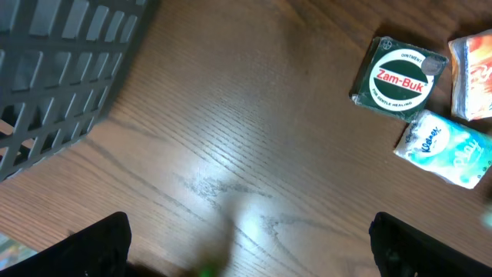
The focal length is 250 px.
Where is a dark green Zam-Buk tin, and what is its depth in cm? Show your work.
Location: (402, 68)
Opposite edges: (361, 67), (431, 90)
Size in the image = sqrt((431 - 361)^2 + (90 - 67)^2) = 74 px
True size: about 6.5 cm
Depth = focal length * true size / size in the image = 250 * 6.5 / 74 = 22.0 cm
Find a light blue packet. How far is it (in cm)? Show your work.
Location: (444, 147)
Opposite edges: (435, 173), (458, 125)
Size in the image = sqrt((458 - 435)^2 + (173 - 125)^2) = 53 px
True size: about 4.9 cm
Depth = focal length * true size / size in the image = 250 * 4.9 / 53 = 23.1 cm
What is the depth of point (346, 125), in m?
0.270
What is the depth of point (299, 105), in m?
0.270
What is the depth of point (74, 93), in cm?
20.2
